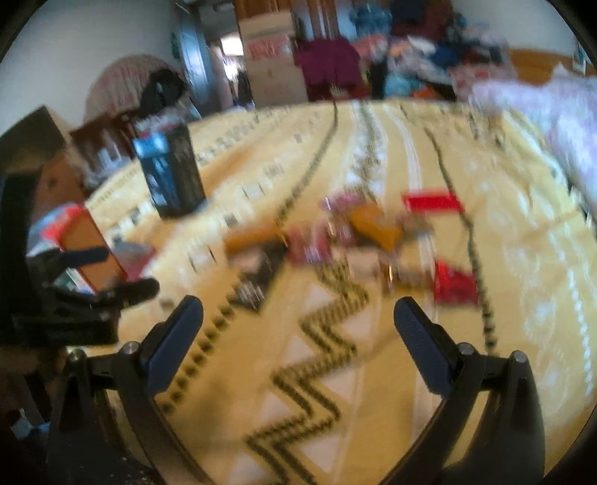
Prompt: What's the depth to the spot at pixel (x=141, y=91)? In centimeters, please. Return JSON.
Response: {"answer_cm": 153.4}

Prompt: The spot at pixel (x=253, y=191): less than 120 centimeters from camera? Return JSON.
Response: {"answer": true}

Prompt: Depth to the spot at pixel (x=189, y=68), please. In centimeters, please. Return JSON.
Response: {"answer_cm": 169.2}

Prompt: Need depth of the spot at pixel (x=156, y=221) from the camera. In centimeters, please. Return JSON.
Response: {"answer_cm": 45.0}

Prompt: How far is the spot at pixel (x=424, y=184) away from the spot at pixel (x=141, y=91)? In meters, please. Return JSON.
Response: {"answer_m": 2.501}

